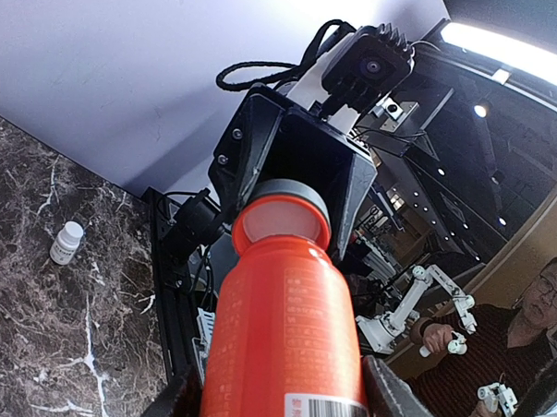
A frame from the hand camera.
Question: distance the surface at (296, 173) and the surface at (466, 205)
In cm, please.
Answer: 582.5

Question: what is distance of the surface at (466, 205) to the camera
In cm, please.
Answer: 499.3

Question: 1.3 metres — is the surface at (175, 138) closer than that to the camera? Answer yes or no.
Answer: yes

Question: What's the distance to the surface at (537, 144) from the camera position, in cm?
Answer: 280.2

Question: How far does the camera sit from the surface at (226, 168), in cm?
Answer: 19.9

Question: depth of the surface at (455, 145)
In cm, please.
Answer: 437.6

